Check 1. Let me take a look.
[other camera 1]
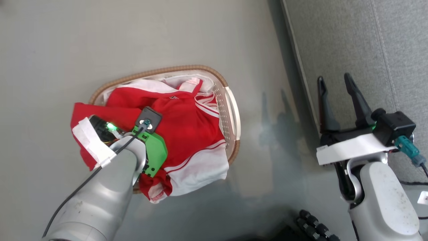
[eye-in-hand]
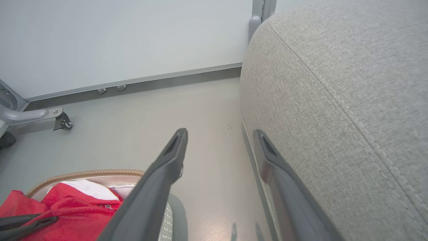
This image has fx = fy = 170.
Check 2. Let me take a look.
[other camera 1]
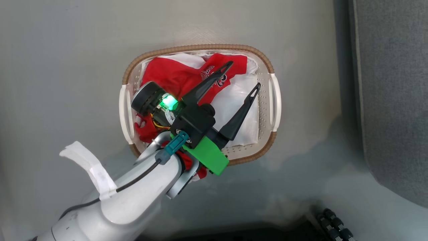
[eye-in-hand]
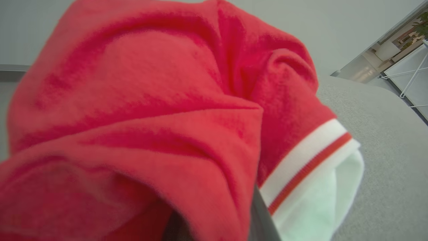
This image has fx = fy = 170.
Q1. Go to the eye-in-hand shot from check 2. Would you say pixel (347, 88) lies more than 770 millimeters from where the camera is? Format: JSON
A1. {"result": false}

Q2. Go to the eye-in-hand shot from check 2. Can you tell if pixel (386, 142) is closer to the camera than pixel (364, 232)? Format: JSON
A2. {"result": false}

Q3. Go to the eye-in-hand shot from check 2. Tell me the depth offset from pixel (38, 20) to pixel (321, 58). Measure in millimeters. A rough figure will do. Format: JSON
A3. {"result_mm": 404}

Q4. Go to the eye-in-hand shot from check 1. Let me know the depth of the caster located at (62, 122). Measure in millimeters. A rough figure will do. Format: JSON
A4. {"result_mm": 577}

